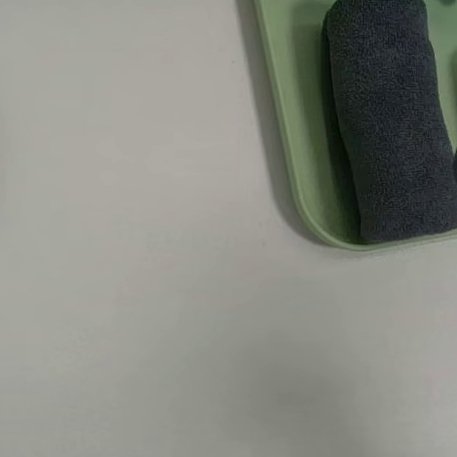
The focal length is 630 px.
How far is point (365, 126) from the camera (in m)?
0.31
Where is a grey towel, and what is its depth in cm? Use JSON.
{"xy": [379, 51], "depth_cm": 31.1}
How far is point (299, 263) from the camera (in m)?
0.33
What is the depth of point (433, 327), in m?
0.34
